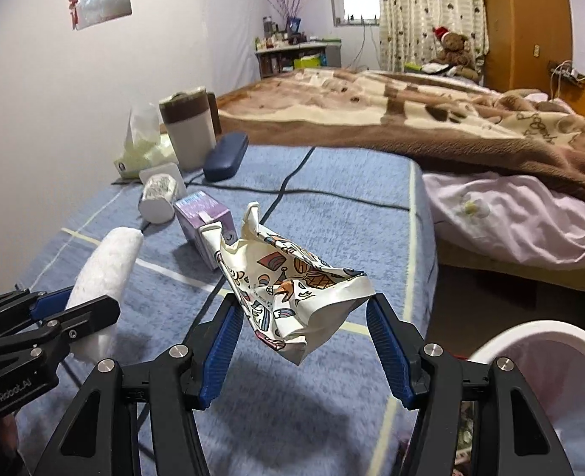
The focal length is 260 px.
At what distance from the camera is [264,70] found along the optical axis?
2172 millimetres

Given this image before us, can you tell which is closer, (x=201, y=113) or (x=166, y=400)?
(x=166, y=400)

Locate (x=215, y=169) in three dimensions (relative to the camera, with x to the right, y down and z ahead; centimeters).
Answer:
(-11.6, -10.2, 37.1)

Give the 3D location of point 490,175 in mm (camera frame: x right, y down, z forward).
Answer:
(390, -123, 399)

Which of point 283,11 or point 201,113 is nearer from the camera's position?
point 201,113

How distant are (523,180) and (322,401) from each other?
0.54 meters

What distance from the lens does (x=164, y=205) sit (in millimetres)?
301

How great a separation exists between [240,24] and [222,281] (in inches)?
96.67

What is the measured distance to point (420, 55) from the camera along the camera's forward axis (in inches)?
69.59

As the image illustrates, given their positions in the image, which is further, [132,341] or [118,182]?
[118,182]

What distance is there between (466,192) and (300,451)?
0.48m

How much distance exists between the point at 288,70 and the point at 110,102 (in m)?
1.61

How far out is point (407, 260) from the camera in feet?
0.72

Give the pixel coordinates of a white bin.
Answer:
[563, 378]

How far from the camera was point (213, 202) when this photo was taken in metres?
0.24

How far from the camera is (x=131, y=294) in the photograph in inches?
9.09

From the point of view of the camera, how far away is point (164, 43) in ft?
3.90

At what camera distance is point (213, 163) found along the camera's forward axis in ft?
1.25
